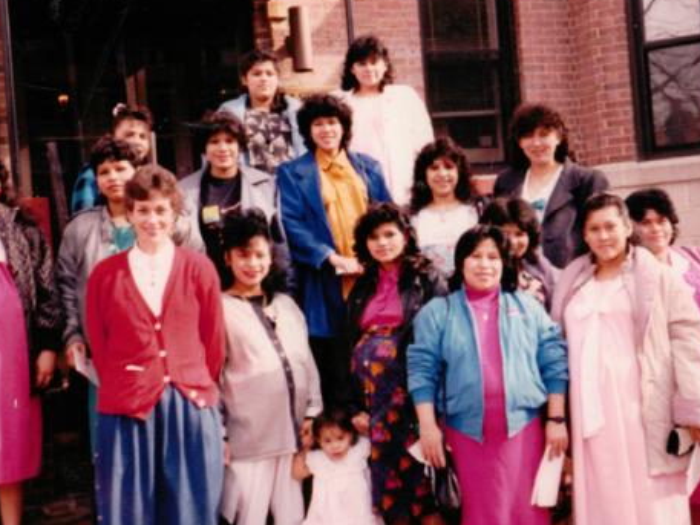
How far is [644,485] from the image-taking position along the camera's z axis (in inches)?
152

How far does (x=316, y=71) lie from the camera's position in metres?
7.70

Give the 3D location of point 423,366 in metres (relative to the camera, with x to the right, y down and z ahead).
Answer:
(0.31, 0.43, 3.85)

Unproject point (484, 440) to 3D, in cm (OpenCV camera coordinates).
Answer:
(56, 73, 383)

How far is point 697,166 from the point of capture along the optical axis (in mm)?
7942

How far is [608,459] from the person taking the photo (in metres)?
3.87

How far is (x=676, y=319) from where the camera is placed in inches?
153

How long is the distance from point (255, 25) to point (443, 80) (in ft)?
6.16

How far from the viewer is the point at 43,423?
4.63m

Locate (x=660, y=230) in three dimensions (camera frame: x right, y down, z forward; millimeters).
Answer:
(1448, -150, 4275)

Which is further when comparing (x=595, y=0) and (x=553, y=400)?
(x=595, y=0)

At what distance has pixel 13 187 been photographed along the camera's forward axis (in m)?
4.32

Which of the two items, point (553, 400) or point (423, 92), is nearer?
point (553, 400)

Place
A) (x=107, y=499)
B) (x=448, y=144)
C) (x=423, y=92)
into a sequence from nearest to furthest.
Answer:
(x=107, y=499) → (x=448, y=144) → (x=423, y=92)

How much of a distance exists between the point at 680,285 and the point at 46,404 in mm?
3090

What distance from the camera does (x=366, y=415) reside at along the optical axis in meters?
4.09

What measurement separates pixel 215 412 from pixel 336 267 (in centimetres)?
95

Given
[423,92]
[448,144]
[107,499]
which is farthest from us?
[423,92]

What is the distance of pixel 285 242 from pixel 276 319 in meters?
0.52

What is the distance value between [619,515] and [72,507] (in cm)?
247

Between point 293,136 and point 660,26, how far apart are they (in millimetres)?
4785

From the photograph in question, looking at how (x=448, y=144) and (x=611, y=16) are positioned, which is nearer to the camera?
(x=448, y=144)

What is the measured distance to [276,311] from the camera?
13.6 feet
